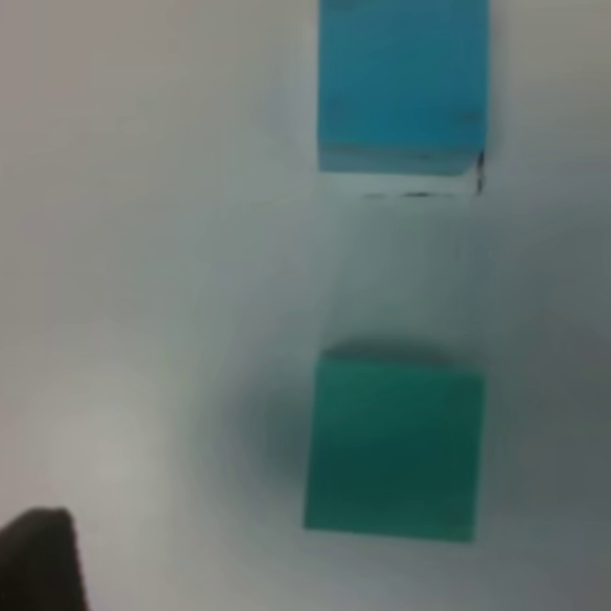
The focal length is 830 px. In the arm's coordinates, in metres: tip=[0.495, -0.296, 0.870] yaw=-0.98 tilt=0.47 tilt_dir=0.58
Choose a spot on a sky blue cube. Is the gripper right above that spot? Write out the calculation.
Sky blue cube: at (403, 82)
Spot straight below the gripper: (353, 478)
Error right in the picture ≈ 0.012 m
Error up in the picture ≈ 0.093 m
Picture right, in the arm's axes = (cos(yaw), sin(yaw)) = (cos(-0.98), sin(-0.98)) = (0.557, -0.830)
Picture up, in the arm's axes = (-sin(yaw), cos(yaw)) = (0.830, 0.557)
Move = error right × picture right + error up × picture up = 0.012 × (0.557, -0.830) + 0.093 × (0.830, 0.557) = (0.084, 0.042) m
New position = tip + move = (0.495, -0.296) + (0.084, 0.042) = (0.579, -0.254) m
Distance to move = √(0.084² + 0.042²) = 0.094 m
Lined up (within 0.02 m)? 0.094 ≥ 0.02, so no
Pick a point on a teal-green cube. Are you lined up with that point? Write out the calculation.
Teal-green cube: at (394, 449)
Spot straight below the gripper: (353, 478)
Error right in the picture ≈ 0.010 m
Error up in the picture ≈ 0.008 m
Picture right, in the arm's axes = (cos(yaw), sin(yaw)) = (cos(-0.98), sin(-0.98)) = (0.557, -0.830)
Picture up, in the arm's axes = (-sin(yaw), cos(yaw)) = (0.830, 0.557)
Move = error right × picture right + error up × picture up = 0.010 × (0.557, -0.830) + 0.008 × (0.830, 0.557) = (0.012, -0.004) m
New position = tip + move = (0.495, -0.296) + (0.012, -0.004) = (0.507, -0.300) m
Distance to move = √(0.012² + (-0.004)²) = 0.013 m
Lined up (within 0.02 m)? 0.013 < 0.02, so yes
